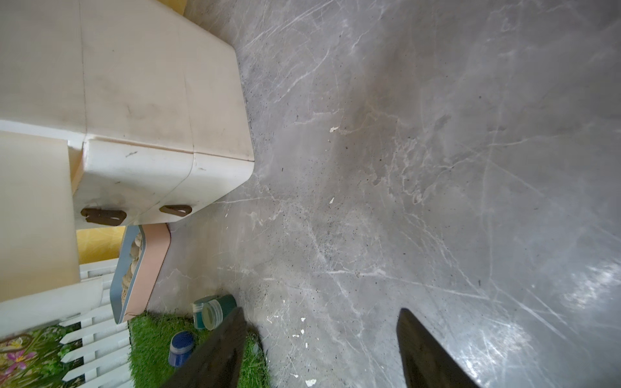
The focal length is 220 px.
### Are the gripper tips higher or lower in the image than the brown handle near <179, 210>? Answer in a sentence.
The gripper tips are lower in the image.

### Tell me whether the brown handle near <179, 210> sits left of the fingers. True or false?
True

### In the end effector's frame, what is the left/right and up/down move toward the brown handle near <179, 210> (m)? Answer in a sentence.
The in-plane displacement from the gripper axis to the brown handle near <179, 210> amounts to 0.196 metres left and 0.069 metres down.

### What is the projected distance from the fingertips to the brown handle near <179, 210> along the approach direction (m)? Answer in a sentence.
The brown handle near <179, 210> lies ahead of the gripper tips, along the gripper axis, by 0.202 metres.

